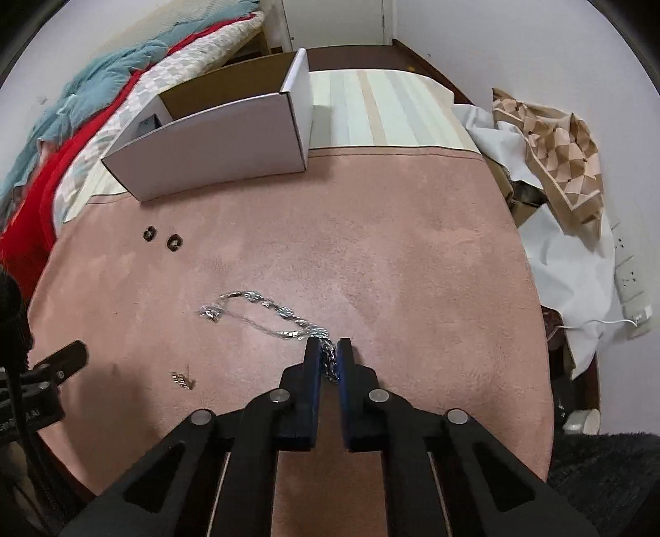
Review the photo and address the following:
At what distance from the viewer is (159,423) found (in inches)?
4.69

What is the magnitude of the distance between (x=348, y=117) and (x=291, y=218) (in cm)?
13.8

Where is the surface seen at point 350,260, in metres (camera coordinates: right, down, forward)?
(0.013, -0.012, 0.152)

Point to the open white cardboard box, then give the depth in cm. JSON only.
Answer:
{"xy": [215, 145], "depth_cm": 15.5}

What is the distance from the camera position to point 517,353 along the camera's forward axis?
0.386ft

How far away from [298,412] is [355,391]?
22 mm

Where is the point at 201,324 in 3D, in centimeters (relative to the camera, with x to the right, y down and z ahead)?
(-8.0, 2.7, 14.5)

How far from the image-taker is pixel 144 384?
0.427 feet

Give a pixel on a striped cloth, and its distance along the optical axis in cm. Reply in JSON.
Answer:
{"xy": [384, 108], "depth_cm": 22.1}

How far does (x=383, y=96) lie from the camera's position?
9.18 inches

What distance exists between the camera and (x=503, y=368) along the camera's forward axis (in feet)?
0.380

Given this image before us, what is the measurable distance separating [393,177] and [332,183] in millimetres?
47

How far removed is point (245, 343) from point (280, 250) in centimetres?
6.2

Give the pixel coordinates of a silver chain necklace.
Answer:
(264, 316)

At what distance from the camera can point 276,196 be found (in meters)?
0.179

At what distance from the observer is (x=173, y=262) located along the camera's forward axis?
0.544 feet

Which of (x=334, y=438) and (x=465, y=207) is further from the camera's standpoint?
(x=465, y=207)

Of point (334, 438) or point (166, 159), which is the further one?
point (166, 159)

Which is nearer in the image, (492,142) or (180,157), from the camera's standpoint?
(180,157)

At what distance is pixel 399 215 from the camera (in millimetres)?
162

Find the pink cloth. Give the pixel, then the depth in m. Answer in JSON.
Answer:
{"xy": [371, 256], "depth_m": 0.152}
